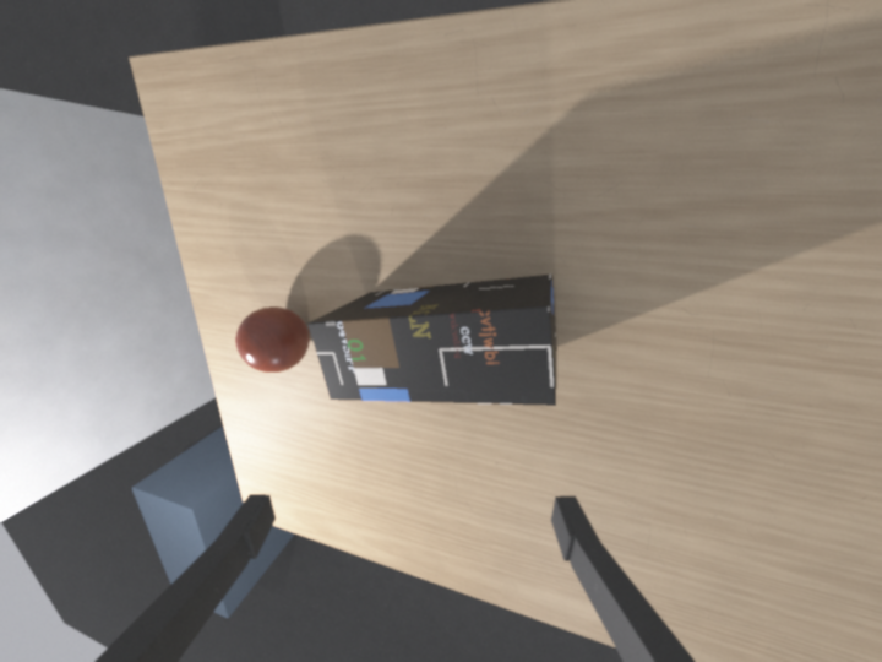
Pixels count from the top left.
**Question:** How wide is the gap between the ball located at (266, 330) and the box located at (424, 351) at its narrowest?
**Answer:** 6.8 cm

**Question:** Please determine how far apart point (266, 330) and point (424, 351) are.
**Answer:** 17.4 cm

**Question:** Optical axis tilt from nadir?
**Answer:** 27°

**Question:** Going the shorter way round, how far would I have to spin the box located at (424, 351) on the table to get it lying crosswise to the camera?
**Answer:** 10°

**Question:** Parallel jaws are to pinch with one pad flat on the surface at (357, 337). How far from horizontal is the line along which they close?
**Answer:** 90°

